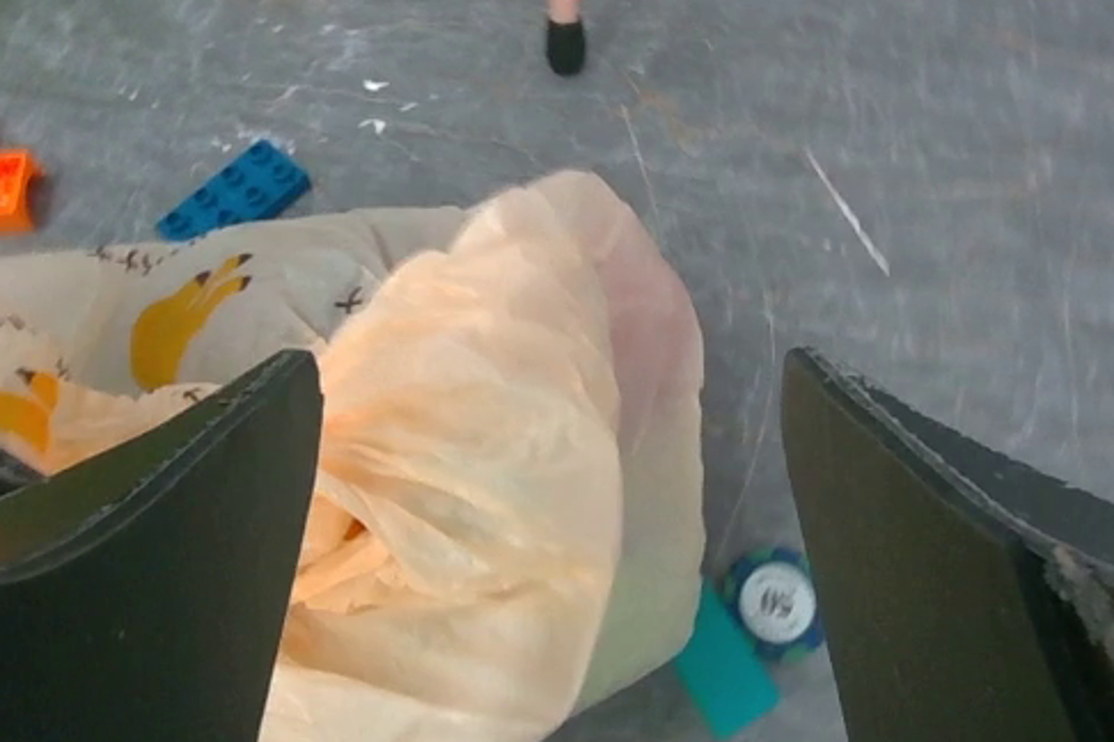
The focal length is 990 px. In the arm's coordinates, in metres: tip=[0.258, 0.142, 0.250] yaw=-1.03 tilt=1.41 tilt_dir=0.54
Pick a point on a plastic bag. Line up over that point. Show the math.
Plastic bag: at (493, 598)
Where the gripper would land: (551, 506)
Offset right in the image ≈ -0.013 m
Offset up in the image ≈ -0.018 m
Image right, in the arm's axes = (cos(yaw), sin(yaw)) = (cos(-1.03), sin(-1.03)) = (0.515, -0.857)
Image up, in the arm's axes = (-sin(yaw), cos(yaw)) = (0.857, 0.515)
Move = offset right × image right + offset up × image up = -0.013 × (0.515, -0.857) + (-0.018) × (0.857, 0.515) = (-0.022, 0.002) m
Goal = tip + move = (0.258, 0.142) + (-0.022, 0.002) = (0.236, 0.144) m
Distance to move = √((-0.022)² + 0.002²) = 0.022 m
Lined up before the move (within 0.02 m)? 0.022 ≥ 0.02, so no
